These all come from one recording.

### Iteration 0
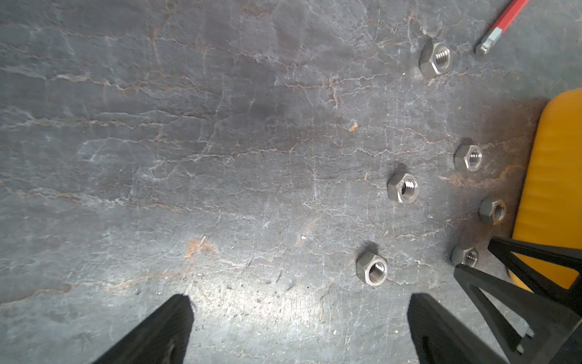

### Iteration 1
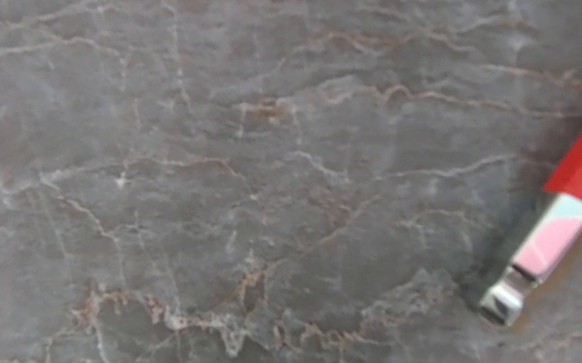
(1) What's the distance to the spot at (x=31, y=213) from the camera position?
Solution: 3.3 in
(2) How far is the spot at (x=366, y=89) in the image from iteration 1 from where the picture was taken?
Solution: 3.6 in
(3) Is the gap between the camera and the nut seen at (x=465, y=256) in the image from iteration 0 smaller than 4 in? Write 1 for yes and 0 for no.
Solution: 0
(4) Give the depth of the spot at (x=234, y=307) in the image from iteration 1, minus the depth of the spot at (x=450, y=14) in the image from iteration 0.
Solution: -4.3 in
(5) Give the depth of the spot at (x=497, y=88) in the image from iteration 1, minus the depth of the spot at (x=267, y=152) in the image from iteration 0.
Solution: -2.6 in
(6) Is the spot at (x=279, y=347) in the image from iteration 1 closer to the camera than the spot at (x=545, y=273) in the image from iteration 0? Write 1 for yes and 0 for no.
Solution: 1
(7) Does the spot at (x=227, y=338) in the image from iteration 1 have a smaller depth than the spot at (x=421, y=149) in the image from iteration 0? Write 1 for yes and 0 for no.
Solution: 1
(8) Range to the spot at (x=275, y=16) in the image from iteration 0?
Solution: 6.0 in
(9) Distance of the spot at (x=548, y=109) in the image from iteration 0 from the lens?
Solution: 9.8 in
